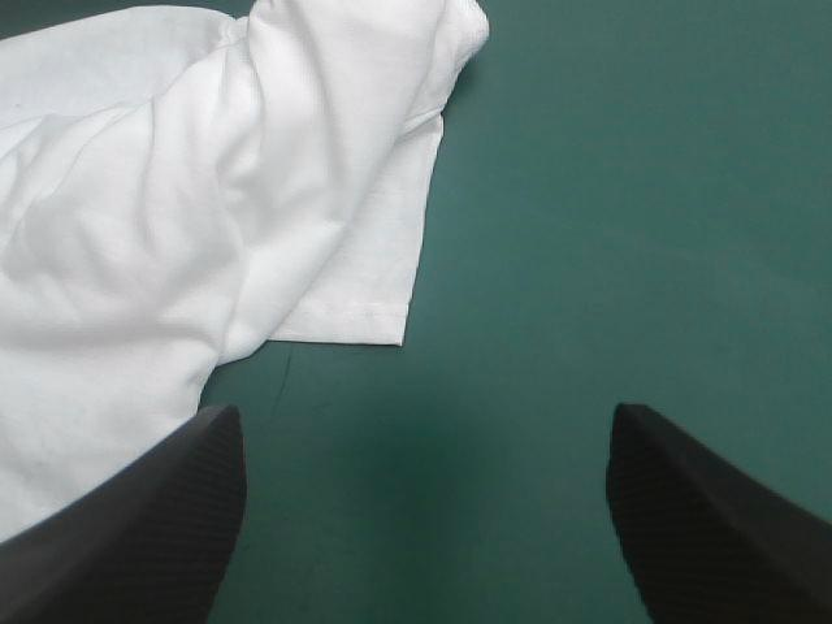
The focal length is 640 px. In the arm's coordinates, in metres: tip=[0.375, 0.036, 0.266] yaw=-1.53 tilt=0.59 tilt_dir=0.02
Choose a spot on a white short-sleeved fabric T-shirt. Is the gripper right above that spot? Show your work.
White short-sleeved fabric T-shirt: pixel (215, 174)
Going straight down, the gripper lands at: (410, 437)
Error right in the picture ≈ -0.086 m
Error up in the picture ≈ 0.108 m
Picture right, in the arm's axes = (cos(yaw), sin(yaw)) = (cos(-1.53), sin(-1.53)) = (0.041, -0.999)
Picture up, in the arm's axes = (-sin(yaw), cos(yaw)) = (0.999, 0.041)
Move = error right × picture right + error up × picture up = -0.086 × (0.041, -0.999) + 0.108 × (0.999, 0.041) = (0.104, 0.090) m
New position = tip + move = (0.375, 0.036) + (0.104, 0.090) = (0.479, 0.126) m
Length of the move = √(0.104² + 0.090²) = 0.138 m
Lined up (within 0.02 m)? 0.138 ≥ 0.02, so no
